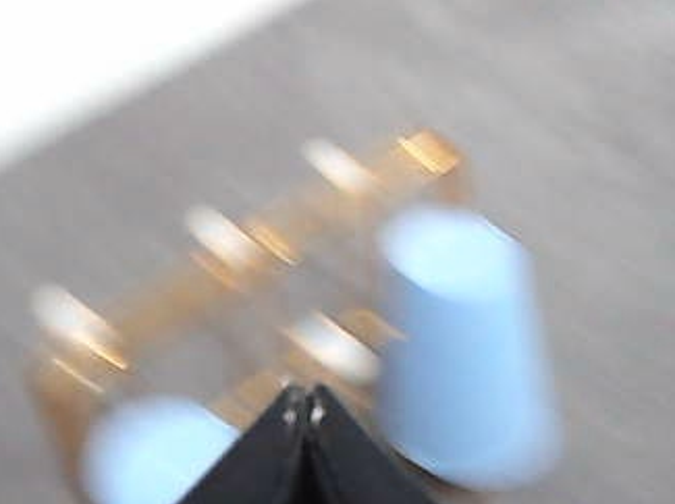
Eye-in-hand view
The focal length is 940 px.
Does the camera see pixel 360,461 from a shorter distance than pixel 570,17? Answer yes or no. yes
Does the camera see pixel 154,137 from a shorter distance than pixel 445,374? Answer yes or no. no
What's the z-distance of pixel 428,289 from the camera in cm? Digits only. 43
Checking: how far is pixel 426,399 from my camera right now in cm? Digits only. 47
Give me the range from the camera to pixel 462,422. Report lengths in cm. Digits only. 47
